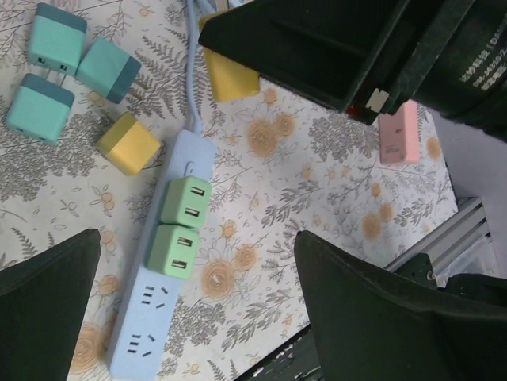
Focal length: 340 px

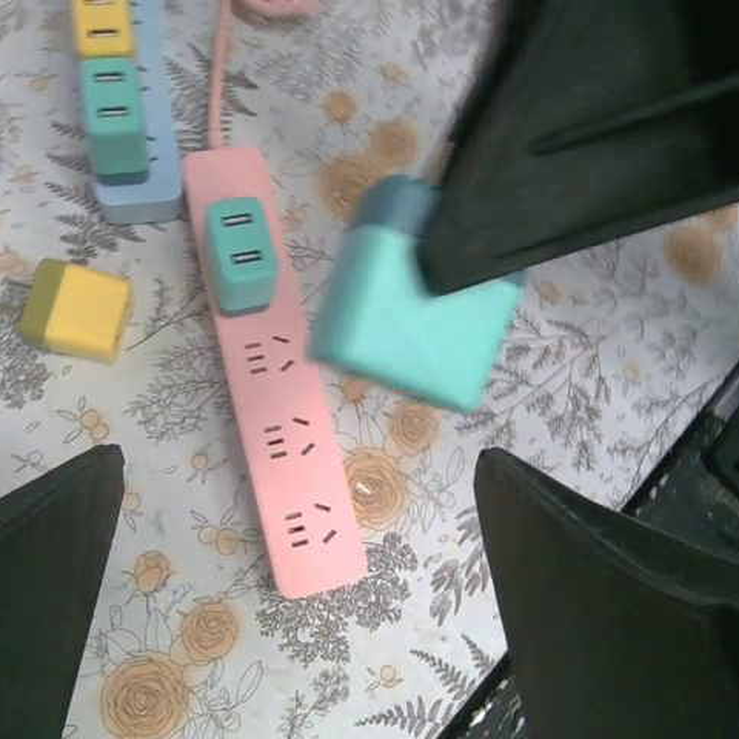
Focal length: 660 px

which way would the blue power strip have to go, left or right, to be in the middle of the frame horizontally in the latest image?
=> right
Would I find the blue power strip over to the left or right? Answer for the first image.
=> left
